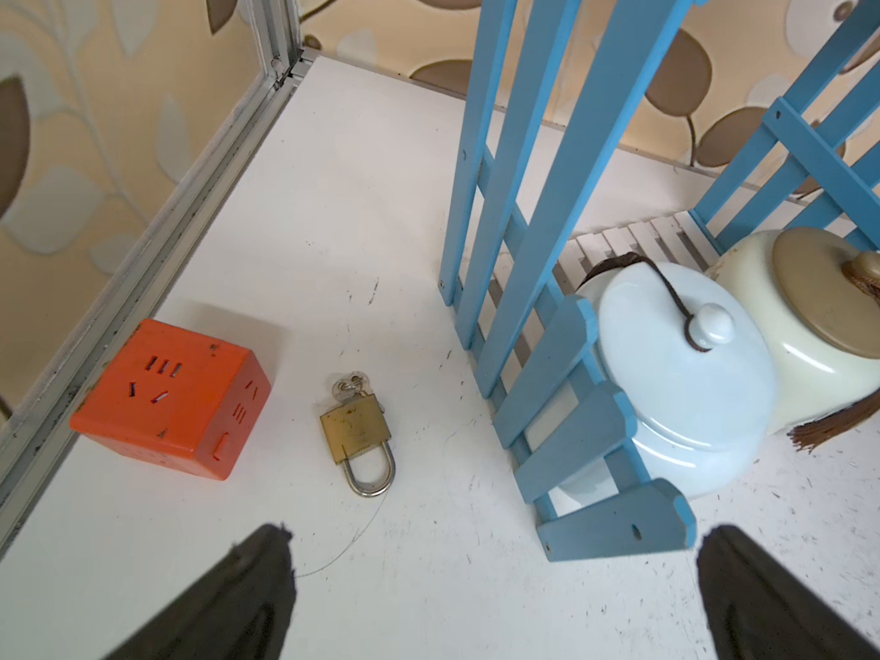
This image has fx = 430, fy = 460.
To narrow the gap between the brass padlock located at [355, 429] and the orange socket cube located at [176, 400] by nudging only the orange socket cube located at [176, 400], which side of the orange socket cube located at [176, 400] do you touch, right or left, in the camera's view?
Left
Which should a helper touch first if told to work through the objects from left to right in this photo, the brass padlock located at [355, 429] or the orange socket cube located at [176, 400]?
The orange socket cube
